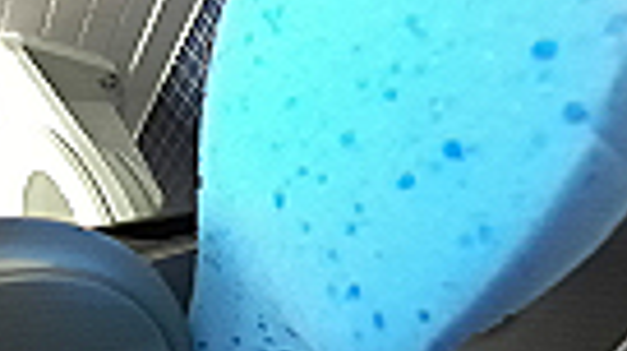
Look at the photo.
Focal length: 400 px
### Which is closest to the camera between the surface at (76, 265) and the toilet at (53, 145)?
The surface at (76, 265).

